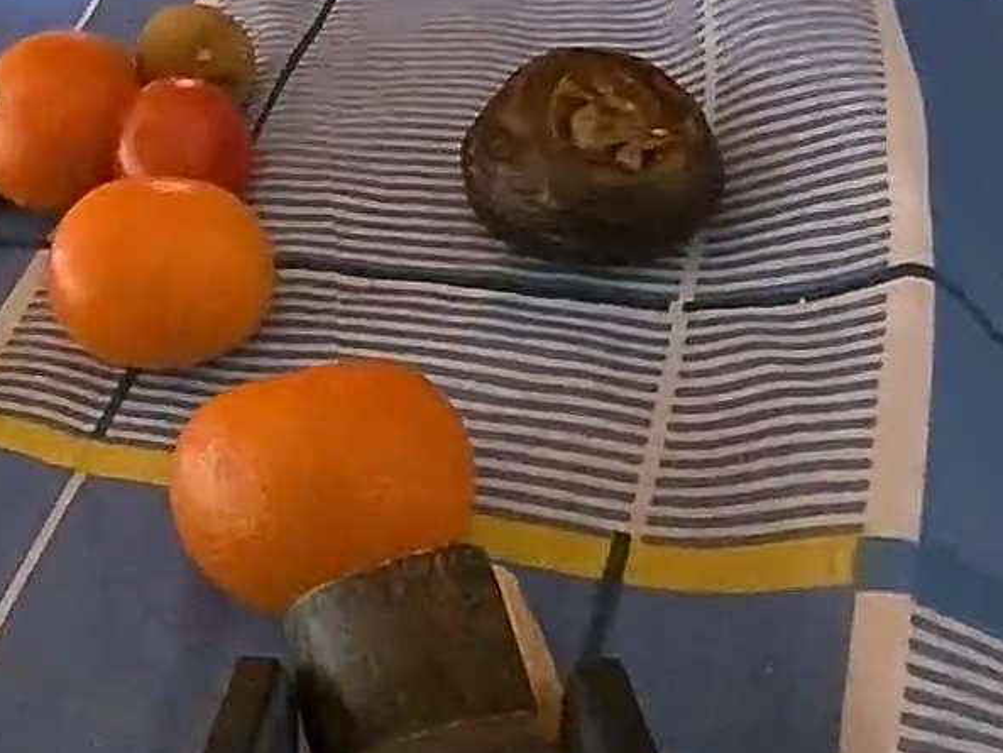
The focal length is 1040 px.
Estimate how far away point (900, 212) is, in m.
0.146
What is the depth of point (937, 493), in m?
0.124
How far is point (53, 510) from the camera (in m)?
0.170
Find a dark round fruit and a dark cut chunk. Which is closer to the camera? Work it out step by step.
Dark round fruit: pixel (594, 154), depth ~ 16.2 cm
Dark cut chunk: pixel (425, 687), depth ~ 11.1 cm
Comparison: 11.1 < 16.2
Closer: dark cut chunk
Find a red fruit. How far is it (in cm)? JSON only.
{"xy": [188, 129], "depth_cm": 18.7}
